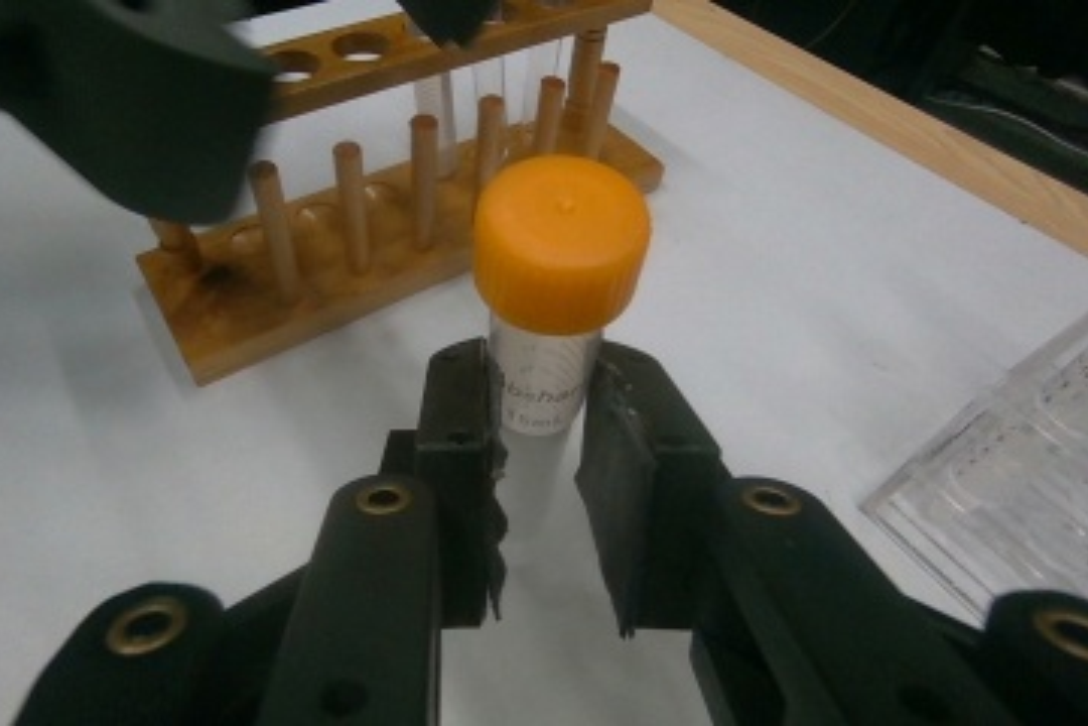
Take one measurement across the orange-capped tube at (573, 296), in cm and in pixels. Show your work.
True span ≈ 1.5 cm
Edge pixels: (485, 296), (630, 296)
Apparent span = 630 - 485 = 145 px
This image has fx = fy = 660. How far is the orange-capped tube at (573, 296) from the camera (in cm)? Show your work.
Distance = focal length × true span / apparent span = 660 × 1.5 / 145 = 6.8 cm
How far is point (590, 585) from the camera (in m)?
0.21
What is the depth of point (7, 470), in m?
0.22
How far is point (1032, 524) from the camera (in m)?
0.18
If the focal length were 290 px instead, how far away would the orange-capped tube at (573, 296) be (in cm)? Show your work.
Distance = focal length × true span / apparent span = 290 × 1.5 / 145 = 3.0 cm
